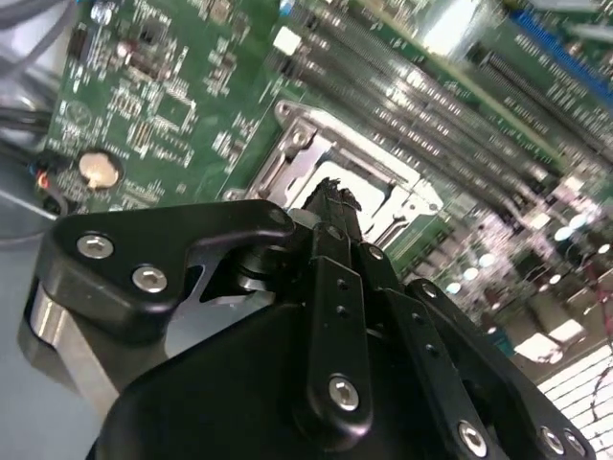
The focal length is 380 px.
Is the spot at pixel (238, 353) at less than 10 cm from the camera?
yep
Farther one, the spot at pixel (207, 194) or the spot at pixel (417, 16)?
the spot at pixel (207, 194)
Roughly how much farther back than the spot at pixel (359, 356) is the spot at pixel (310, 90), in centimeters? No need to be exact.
10 cm
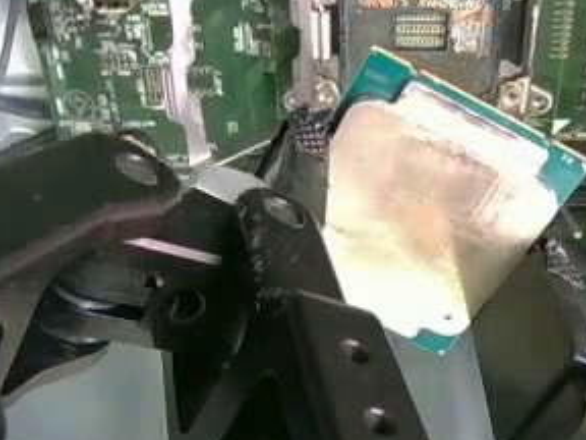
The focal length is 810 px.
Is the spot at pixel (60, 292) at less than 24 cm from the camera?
yep
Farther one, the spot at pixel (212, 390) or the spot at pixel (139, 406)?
the spot at pixel (139, 406)
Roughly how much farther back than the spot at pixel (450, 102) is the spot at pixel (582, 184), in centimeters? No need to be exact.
18 cm
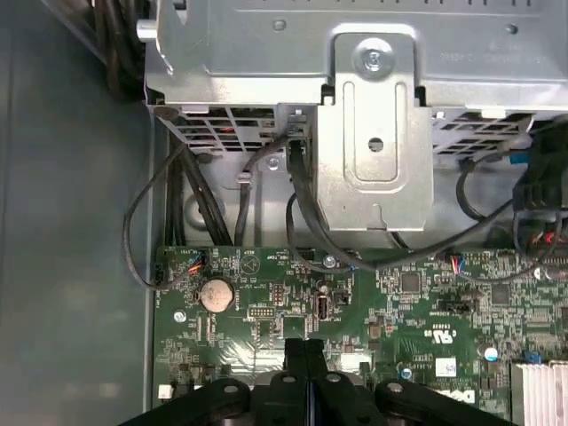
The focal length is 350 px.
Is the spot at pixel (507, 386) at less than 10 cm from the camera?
nope
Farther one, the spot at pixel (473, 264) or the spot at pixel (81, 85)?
the spot at pixel (473, 264)
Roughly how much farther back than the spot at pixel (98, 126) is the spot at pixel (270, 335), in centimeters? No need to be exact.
7 cm
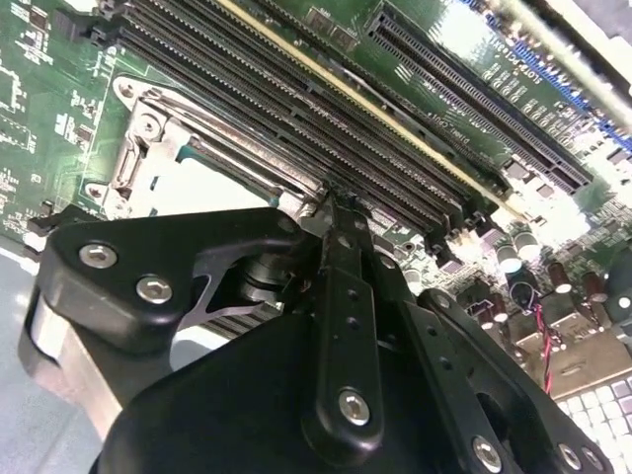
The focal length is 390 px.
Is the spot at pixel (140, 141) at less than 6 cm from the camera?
nope
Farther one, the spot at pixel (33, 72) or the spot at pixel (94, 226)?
the spot at pixel (33, 72)
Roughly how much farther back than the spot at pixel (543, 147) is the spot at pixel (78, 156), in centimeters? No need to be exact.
4 cm
